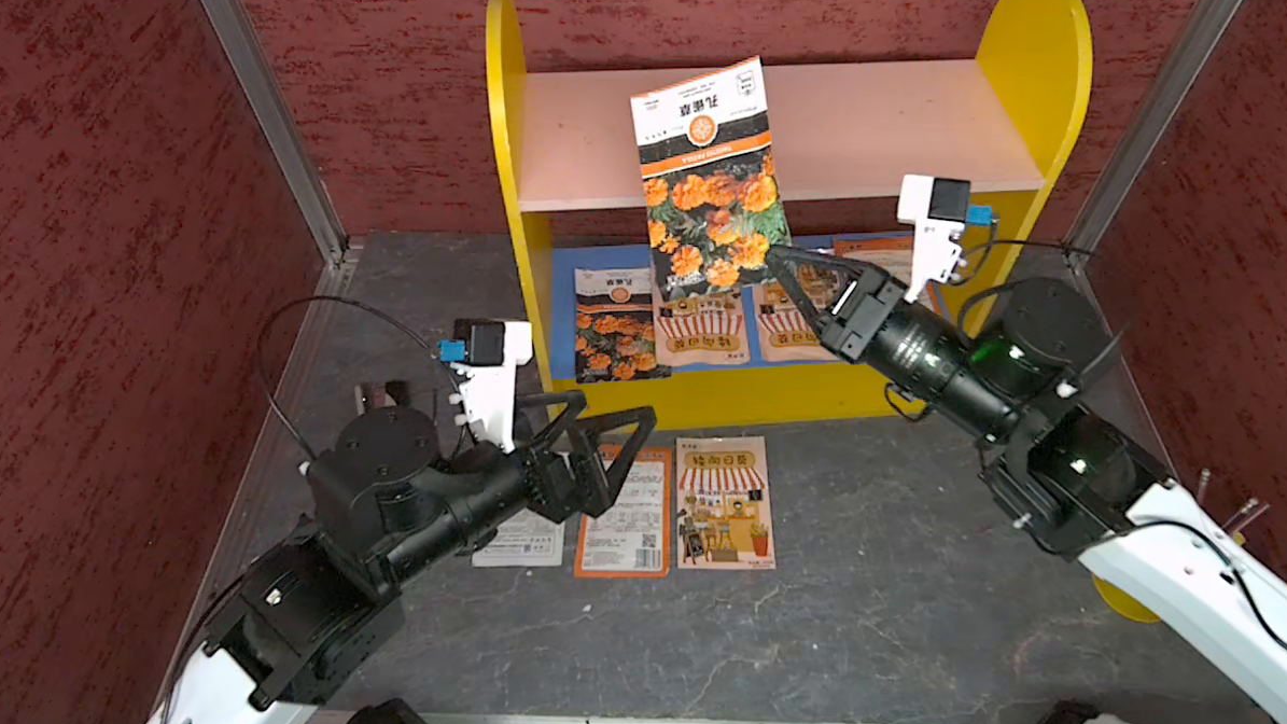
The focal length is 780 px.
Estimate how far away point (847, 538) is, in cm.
93.2
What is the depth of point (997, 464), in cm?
49.7
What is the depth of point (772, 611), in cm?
87.3
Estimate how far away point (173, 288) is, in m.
0.88
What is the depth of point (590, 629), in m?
0.86
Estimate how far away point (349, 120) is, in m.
1.09
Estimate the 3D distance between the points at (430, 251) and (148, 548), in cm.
55.4
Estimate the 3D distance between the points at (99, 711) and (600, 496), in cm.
62.9
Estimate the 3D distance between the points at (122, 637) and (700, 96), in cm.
79.2
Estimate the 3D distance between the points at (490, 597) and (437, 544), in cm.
41.5
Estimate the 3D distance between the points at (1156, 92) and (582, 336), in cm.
82.3
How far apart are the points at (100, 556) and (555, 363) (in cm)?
48.2
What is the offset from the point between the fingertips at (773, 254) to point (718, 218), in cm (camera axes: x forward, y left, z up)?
1.6, 4.1, 3.0
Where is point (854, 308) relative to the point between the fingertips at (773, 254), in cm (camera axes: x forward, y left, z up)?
-4.4, -5.1, -4.1
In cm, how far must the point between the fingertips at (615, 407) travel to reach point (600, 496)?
10.1
